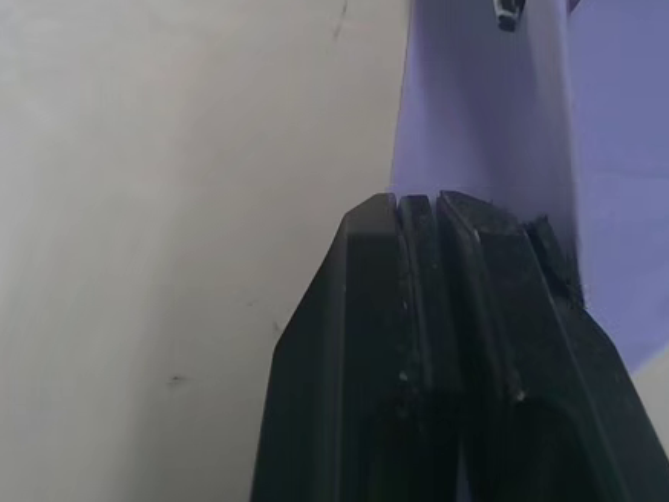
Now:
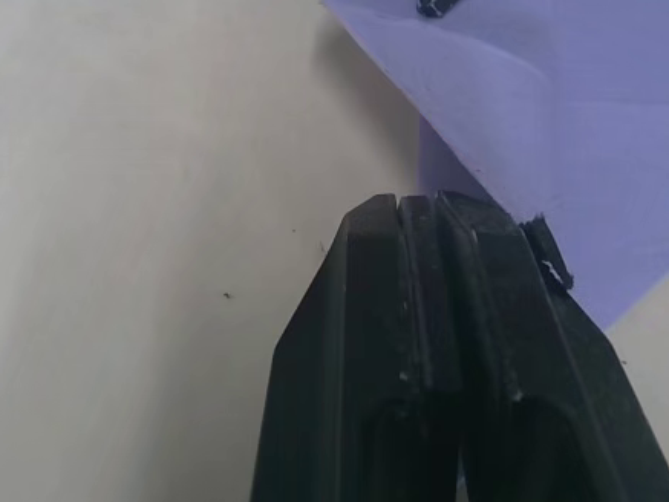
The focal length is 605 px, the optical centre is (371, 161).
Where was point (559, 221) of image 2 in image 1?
hidden
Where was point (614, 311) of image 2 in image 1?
hidden
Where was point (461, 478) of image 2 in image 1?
on the gripper
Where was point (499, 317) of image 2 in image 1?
on the gripper
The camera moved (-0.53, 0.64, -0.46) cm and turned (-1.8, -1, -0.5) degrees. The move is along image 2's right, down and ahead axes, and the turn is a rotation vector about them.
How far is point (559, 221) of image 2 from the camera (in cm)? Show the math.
In image 1: hidden, so can't triangulate
Depth by eye ≈ 10.3 cm
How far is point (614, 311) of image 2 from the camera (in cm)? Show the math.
In image 1: hidden, so can't triangulate
Depth by eye ≈ 9.4 cm
